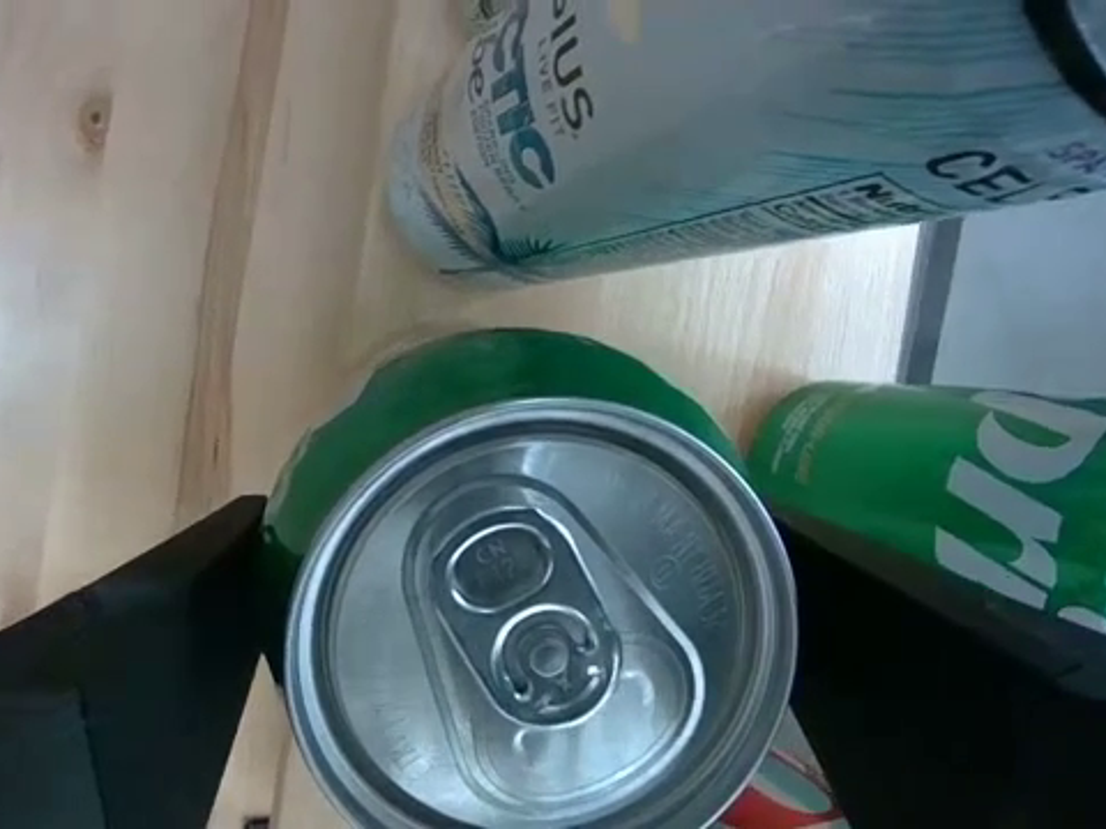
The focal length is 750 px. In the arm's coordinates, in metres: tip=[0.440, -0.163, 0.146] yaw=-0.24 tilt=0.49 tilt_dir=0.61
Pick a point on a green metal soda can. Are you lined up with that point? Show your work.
Green metal soda can: pixel (540, 611)
Where the gripper would land: (528, 535)
Offset right in the image ≈ -0.010 m
Offset up in the image ≈ -0.004 m
Image right, in the arm's axes = (cos(yaw), sin(yaw)) = (cos(-0.24), sin(-0.24)) = (0.971, -0.238)
Image up, in the arm's axes = (-sin(yaw), cos(yaw)) = (0.238, 0.971)
Move = offset right · image right + offset up · image up = -0.010 · (0.971, -0.238) + (-0.004) · (0.238, 0.971) = (-0.011, -0.002) m
Goal = tip + move = (0.440, -0.163) + (-0.011, -0.002) = (0.429, -0.165) m
Length of the move = √((-0.011)² + (-0.002)²) = 0.011 m
Lined up (within 0.02 m)? 0.011 < 0.02, so yes
